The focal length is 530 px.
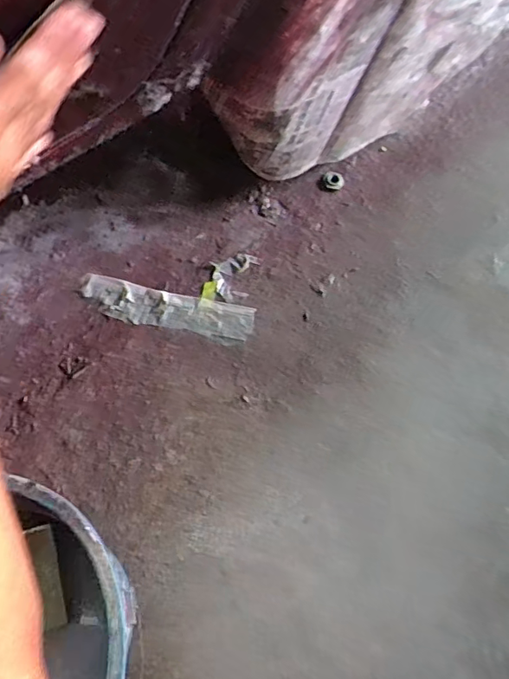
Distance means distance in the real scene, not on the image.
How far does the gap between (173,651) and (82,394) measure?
33.4 cm

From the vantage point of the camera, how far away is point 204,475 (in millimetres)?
682

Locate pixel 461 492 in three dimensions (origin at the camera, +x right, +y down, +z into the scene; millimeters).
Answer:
(273, 201, 697)

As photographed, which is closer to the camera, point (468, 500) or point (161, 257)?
point (468, 500)

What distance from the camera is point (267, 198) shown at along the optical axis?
32.18 inches

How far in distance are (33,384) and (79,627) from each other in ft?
1.11

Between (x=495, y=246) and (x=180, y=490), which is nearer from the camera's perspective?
(x=180, y=490)

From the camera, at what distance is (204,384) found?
73.2 cm

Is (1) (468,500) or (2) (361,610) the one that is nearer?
(2) (361,610)

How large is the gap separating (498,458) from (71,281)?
608 millimetres

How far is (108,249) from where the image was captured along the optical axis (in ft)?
2.58

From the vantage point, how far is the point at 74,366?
2.391 feet

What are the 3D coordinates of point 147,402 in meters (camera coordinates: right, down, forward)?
(-0.148, 0.087, 0.730)

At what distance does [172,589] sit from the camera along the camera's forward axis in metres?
0.63

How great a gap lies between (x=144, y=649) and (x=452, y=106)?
2.895 ft

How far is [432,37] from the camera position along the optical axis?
25.86 inches

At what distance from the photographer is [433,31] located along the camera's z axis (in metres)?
0.64

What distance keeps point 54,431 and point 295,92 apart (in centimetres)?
51.4

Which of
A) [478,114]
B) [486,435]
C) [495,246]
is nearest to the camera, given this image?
[486,435]

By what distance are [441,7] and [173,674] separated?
32.29 inches

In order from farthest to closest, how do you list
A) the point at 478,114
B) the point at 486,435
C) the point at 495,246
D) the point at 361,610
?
the point at 478,114 → the point at 495,246 → the point at 486,435 → the point at 361,610

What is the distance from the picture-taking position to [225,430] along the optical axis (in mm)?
708

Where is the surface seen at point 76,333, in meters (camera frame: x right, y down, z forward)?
(-0.251, -0.008, 0.747)
